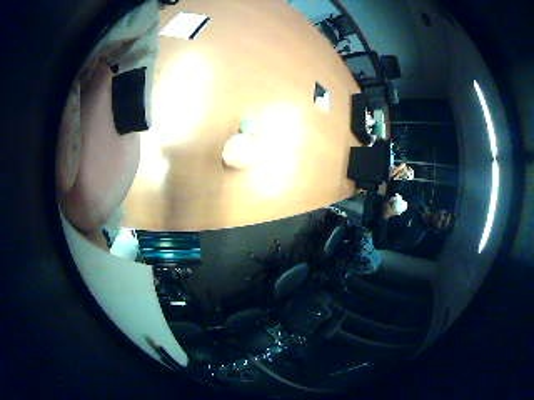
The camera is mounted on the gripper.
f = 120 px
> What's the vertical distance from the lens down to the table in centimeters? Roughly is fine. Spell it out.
Forty-one centimetres
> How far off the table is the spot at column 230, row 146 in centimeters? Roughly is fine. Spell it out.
Seven centimetres
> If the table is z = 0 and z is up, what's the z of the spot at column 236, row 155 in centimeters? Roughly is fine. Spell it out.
Eight centimetres
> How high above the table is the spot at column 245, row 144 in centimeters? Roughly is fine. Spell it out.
Nine centimetres
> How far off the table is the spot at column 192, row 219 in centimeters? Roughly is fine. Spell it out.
Zero centimetres
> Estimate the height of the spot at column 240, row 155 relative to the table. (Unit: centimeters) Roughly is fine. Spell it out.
Nine centimetres
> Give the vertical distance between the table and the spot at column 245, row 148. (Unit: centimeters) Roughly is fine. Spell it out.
Nine centimetres
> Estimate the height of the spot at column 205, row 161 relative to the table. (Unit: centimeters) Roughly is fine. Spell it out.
Zero centimetres
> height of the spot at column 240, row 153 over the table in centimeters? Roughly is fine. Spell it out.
Nine centimetres
